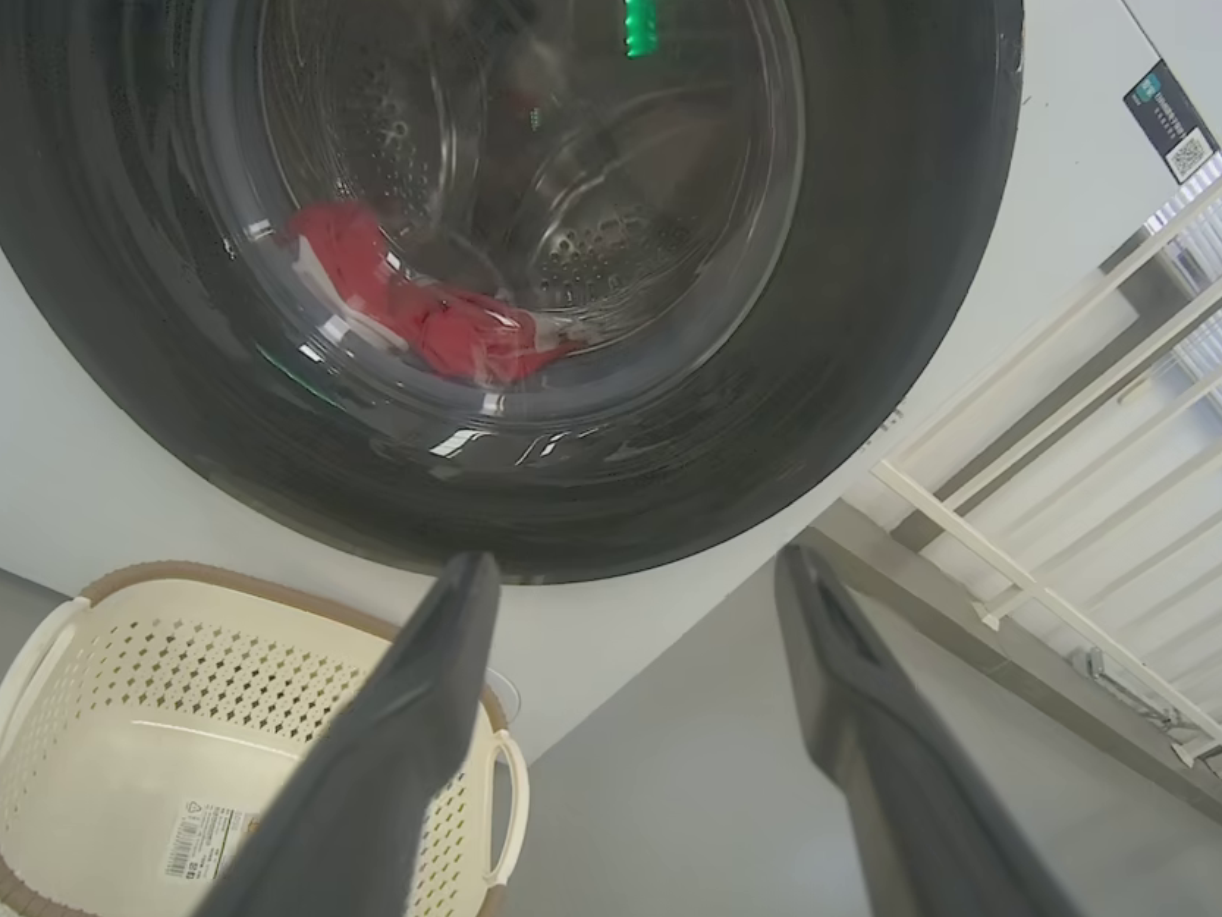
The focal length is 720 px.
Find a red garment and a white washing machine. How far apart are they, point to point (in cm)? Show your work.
Red garment: pixel (476, 338), depth ≈ 45.1 cm
White washing machine: pixel (338, 260), depth ≈ 41.6 cm
Difference in the image plane ≈ 8.5 cm
Depth difference = 45.1 - 41.6 = 3.5 cm
Distance = √(difference in the image plane² + depth difference²) = √(8.5² + 3.5²) = 9.2 cm
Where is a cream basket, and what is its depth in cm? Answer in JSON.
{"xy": [182, 678], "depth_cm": 48.7}
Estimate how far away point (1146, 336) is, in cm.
136.0
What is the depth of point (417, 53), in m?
0.378
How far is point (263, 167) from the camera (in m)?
0.377
